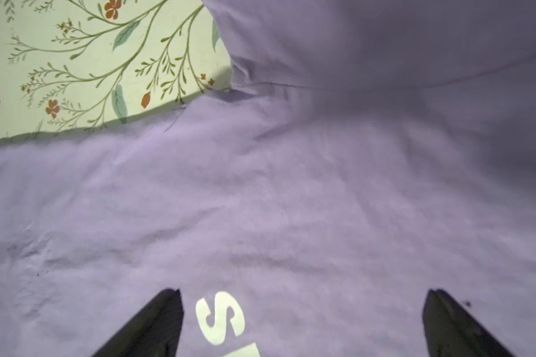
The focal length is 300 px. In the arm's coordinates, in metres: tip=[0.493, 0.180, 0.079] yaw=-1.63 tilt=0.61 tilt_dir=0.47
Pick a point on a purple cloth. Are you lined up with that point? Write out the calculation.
Purple cloth: at (469, 130)
Where the gripper would land if lowered vertically: (342, 246)
Gap right in the image ≈ 0.061 m
Gap up in the image ≈ 0.056 m
Image right, in the arm's axes = (cos(yaw), sin(yaw)) = (cos(-1.63), sin(-1.63)) = (-0.059, -0.998)
Image up, in the arm's axes = (-sin(yaw), cos(yaw)) = (0.998, -0.059)
Move = gap right × image right + gap up × image up = 0.061 × (-0.059, -0.998) + 0.056 × (0.998, -0.059) = (0.052, -0.064) m
Target = tip + move = (0.493, 0.180) + (0.052, -0.064) = (0.545, 0.116) m
Length of the move = √(0.052² + (-0.064)²) = 0.082 m
Lined up (within 0.02 m)? 0.082 ≥ 0.02, so no
